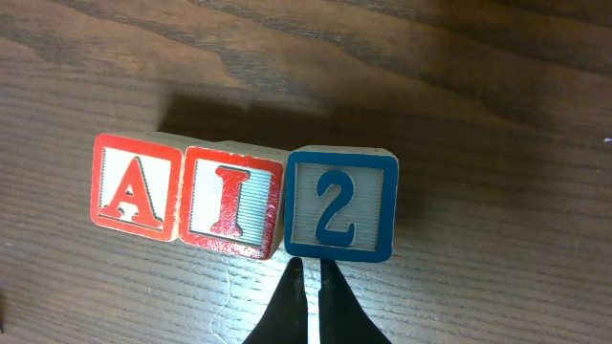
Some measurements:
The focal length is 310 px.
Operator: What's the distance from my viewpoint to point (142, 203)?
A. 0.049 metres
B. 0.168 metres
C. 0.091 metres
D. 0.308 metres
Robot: C. 0.091 metres
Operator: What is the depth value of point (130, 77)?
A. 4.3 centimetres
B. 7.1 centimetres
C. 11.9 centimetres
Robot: C. 11.9 centimetres
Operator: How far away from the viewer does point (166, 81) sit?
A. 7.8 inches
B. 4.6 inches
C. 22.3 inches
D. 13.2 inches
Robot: B. 4.6 inches
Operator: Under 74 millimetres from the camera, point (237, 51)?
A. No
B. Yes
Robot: A. No
